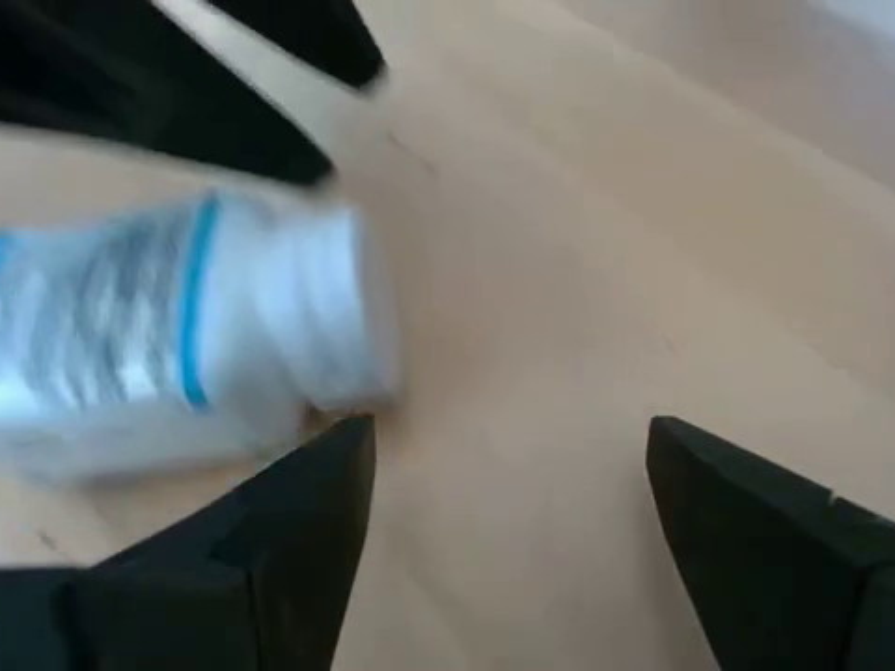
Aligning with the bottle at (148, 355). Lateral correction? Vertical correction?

6.4 centimetres to the left, 1.6 centimetres up.

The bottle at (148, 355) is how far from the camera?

Roughly 10.4 centimetres.

